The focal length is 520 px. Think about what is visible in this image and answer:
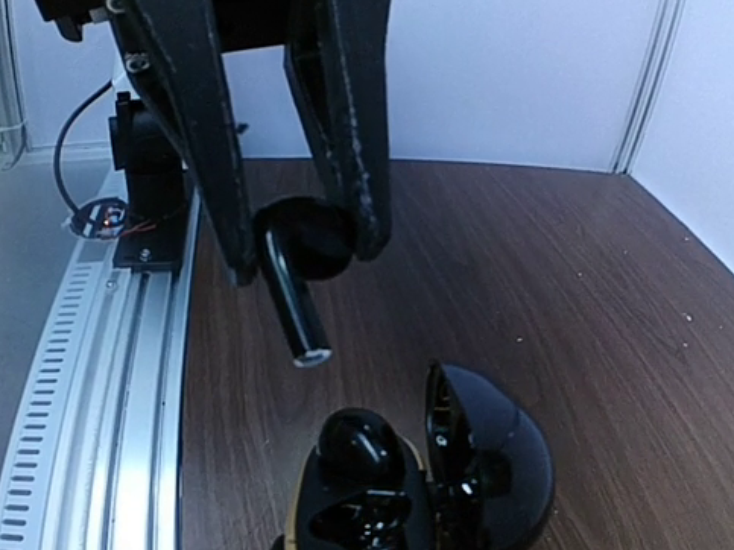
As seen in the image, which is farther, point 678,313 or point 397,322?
point 678,313

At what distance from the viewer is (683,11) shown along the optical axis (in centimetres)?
67.8

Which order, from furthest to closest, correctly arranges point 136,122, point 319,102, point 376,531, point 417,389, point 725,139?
point 725,139
point 136,122
point 417,389
point 319,102
point 376,531

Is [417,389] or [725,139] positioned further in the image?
[725,139]

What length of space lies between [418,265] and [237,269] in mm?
451

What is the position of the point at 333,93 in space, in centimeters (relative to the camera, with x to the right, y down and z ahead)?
(-0.5, -3.0, 8.2)

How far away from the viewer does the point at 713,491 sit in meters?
0.329

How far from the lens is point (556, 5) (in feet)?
2.209

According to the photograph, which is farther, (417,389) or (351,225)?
(417,389)

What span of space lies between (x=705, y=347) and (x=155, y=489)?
53.8cm

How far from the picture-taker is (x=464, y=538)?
66 mm

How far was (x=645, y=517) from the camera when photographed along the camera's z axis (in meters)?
0.311

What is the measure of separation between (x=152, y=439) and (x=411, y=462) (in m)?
0.291

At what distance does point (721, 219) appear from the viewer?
0.657 m

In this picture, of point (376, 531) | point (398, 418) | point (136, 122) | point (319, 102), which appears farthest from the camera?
point (136, 122)

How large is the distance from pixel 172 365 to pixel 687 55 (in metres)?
0.864

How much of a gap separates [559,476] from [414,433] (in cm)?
11.3

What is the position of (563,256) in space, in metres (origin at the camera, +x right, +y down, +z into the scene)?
(0.230, -0.023, 0.576)

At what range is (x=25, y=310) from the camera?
392 mm

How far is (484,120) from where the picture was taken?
76.7 cm

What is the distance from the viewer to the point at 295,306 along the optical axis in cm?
7.7

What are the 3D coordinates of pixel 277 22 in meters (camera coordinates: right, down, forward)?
(-0.024, -0.068, 0.125)

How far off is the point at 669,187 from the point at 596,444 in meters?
0.593
